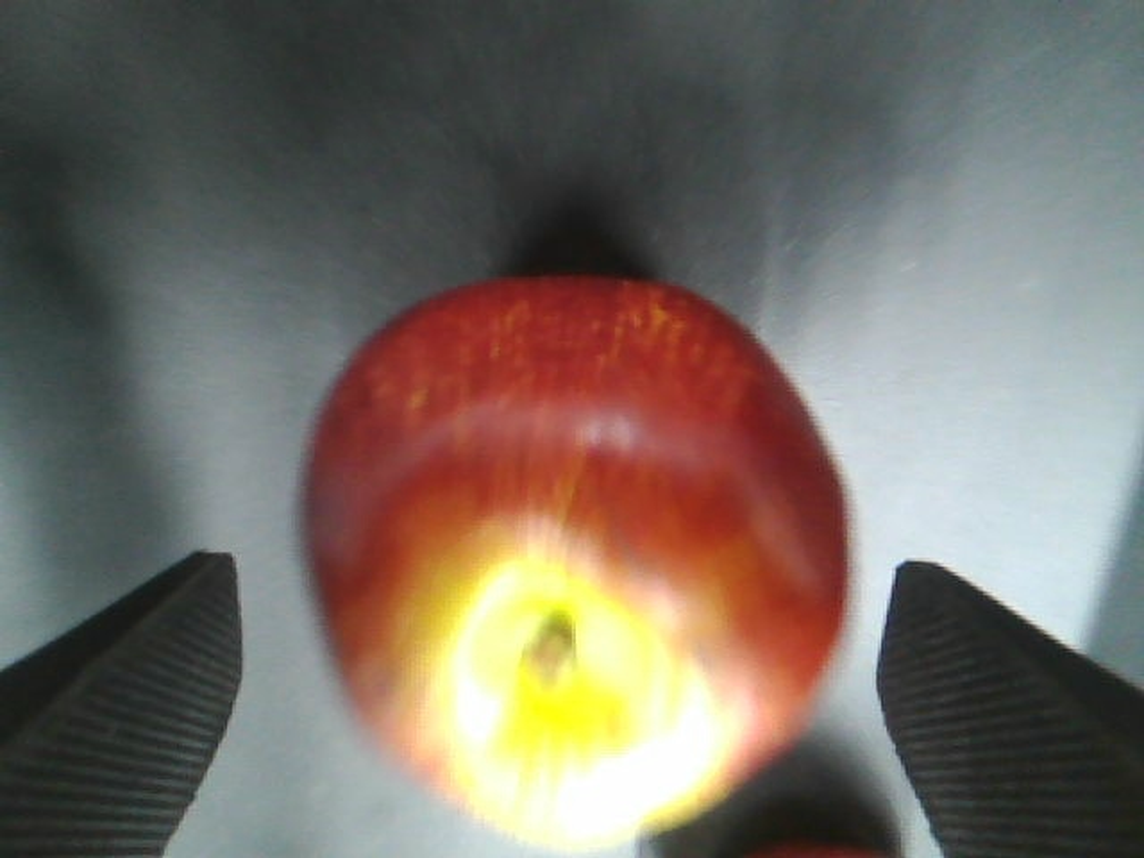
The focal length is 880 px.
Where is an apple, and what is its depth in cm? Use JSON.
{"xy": [578, 522], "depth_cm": 10.2}
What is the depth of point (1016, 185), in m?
0.171
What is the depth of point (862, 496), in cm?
19.1
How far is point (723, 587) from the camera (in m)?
0.103
